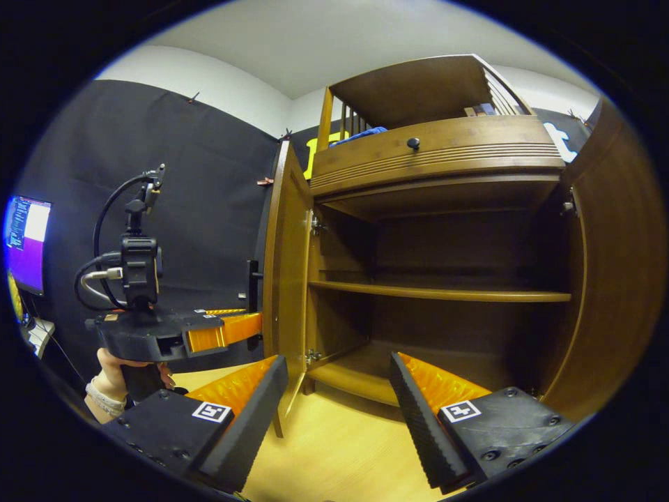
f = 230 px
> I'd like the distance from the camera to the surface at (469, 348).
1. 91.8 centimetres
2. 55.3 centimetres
2
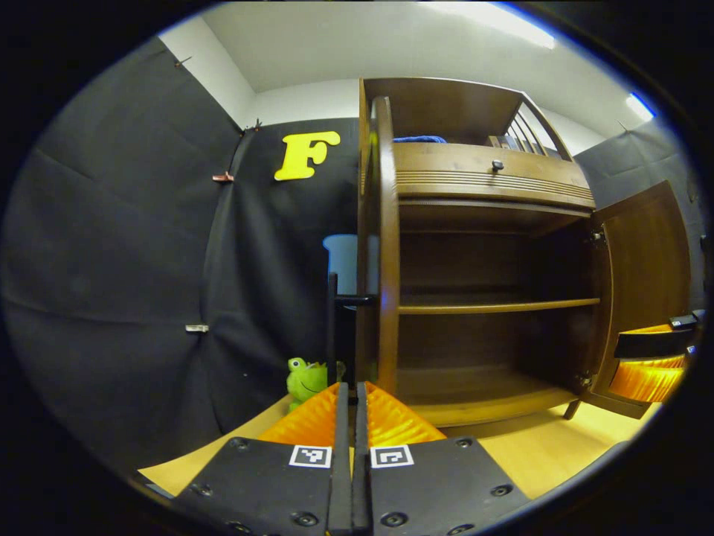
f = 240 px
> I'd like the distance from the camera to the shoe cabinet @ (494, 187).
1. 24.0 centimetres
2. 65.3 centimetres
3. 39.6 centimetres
3
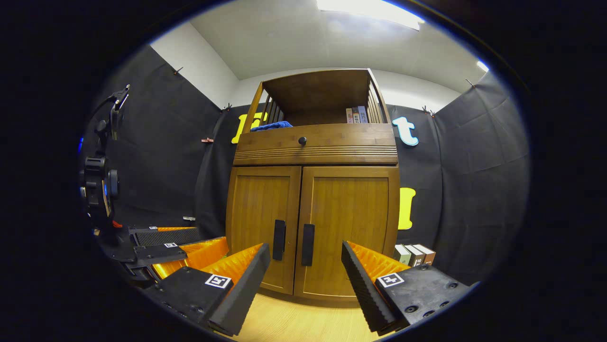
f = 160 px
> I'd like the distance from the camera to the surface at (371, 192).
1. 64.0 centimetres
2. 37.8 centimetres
2
